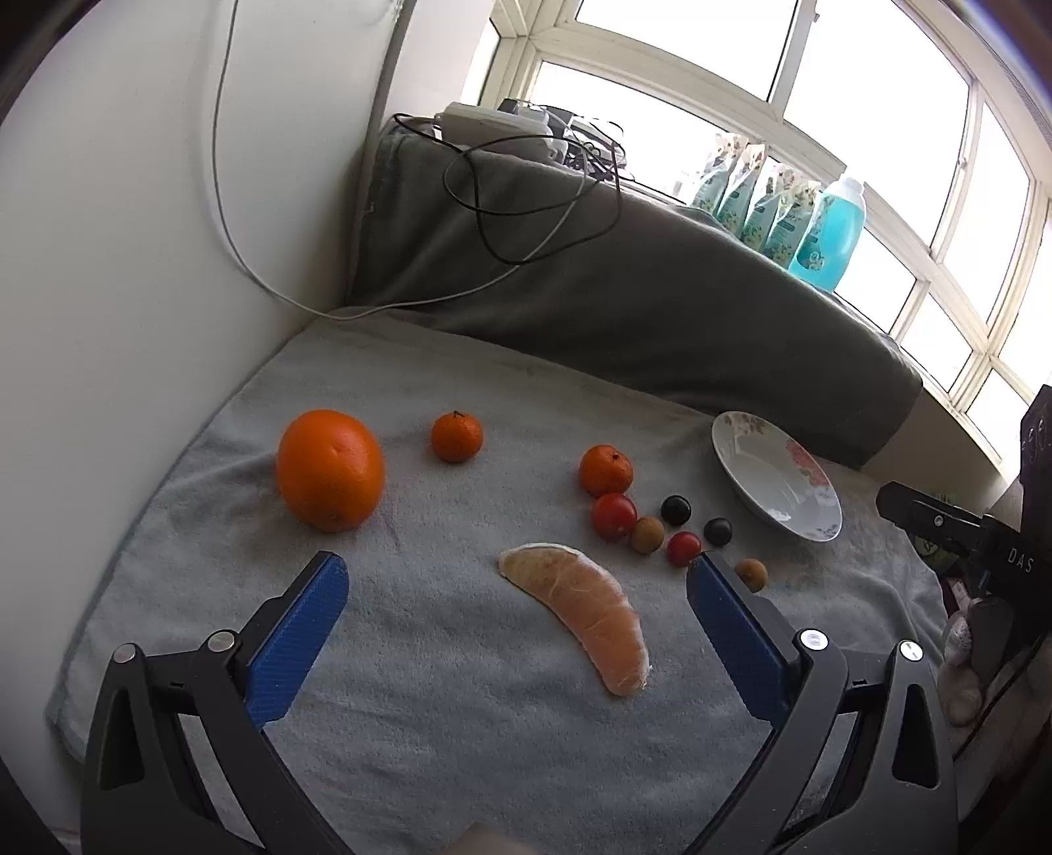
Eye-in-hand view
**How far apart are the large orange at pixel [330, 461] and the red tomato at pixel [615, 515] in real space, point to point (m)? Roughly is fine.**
0.18 m

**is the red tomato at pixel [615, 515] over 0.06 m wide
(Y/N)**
N

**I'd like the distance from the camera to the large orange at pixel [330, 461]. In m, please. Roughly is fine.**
0.19 m

